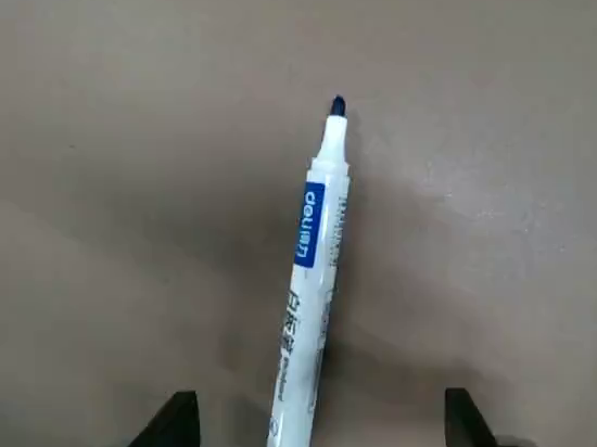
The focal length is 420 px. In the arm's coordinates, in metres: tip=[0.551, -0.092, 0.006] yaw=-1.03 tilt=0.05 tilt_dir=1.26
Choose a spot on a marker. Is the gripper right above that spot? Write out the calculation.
Marker: pixel (321, 216)
Spot straight below the gripper: (325, 392)
Gap right in the picture ≈ 0.001 m
Gap up in the picture ≈ 0.066 m
Picture right, in the arm's axes = (cos(yaw), sin(yaw)) = (cos(-1.03), sin(-1.03)) = (0.515, -0.857)
Picture up, in the arm's axes = (-sin(yaw), cos(yaw)) = (0.857, 0.515)
Move = gap right × picture right + gap up × picture up = 0.001 × (0.515, -0.857) + 0.066 × (0.857, 0.515) = (0.057, 0.033) m
Goal = tip + move = (0.551, -0.092) + (0.057, 0.033) = (0.608, -0.059) m
Distance to move = √(0.057² + 0.033²) = 0.066 m
Lined up (within 0.02 m)? 0.066 ≥ 0.02, so no
